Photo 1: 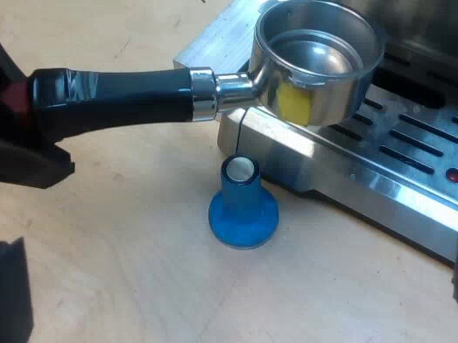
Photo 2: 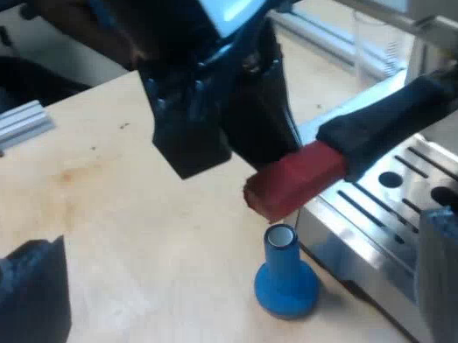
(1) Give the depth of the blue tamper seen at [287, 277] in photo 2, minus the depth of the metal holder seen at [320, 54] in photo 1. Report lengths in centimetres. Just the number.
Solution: 12.4
